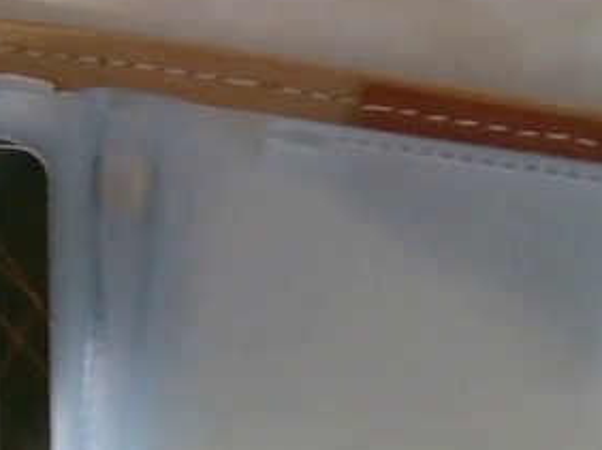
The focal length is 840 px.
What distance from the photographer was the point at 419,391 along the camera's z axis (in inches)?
3.86

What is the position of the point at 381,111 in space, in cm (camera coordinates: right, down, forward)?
(0.8, -1.2, 9.0)

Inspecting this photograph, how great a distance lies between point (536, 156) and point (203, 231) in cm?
3.6

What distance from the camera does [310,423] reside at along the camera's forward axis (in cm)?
9.8

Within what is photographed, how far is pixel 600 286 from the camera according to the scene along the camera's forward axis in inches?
3.82

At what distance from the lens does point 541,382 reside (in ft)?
0.326

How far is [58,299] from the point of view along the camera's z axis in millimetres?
92

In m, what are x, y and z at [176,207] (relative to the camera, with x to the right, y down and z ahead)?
(-0.014, -0.002, 0.091)

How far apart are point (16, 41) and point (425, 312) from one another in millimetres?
53

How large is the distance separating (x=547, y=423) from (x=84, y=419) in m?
0.054

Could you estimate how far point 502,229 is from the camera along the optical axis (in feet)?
0.309

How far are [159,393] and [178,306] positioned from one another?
0.011 m

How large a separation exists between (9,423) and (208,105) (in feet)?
0.146

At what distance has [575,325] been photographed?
0.098 meters

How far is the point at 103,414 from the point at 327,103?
44mm

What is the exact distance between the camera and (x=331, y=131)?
0.090 meters

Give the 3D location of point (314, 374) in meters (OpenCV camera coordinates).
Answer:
(0.001, 0.017, 0.097)

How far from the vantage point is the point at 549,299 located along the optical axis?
0.317 ft
